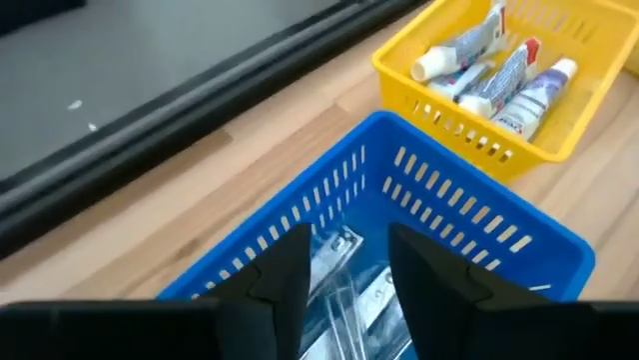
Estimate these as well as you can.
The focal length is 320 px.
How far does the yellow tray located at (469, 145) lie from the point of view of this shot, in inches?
Looks like 7.2 in.
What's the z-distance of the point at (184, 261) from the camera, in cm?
That's 18.4 cm.
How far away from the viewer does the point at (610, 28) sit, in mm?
Looks like 213 mm.
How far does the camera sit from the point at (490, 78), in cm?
22.2 cm.
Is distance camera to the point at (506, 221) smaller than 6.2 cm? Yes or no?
No
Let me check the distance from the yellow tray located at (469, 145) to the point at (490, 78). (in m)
Somewhere around 0.073 m.
